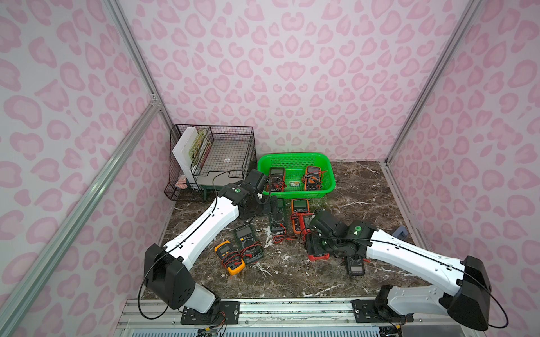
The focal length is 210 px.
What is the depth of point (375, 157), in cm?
126.3
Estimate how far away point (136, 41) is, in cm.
79.6
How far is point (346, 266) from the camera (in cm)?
83.0
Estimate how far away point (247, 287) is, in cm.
81.1
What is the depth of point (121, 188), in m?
0.77
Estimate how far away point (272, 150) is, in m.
1.21
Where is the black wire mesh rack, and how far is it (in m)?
(202, 155), 0.984 m
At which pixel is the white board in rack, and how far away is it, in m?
(181, 151), 0.906 m
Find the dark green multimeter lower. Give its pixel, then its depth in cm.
(249, 240), 89.3 cm
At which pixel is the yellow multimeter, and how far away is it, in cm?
(230, 259), 82.6 cm
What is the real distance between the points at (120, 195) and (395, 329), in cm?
106.5
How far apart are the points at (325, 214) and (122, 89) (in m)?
0.83
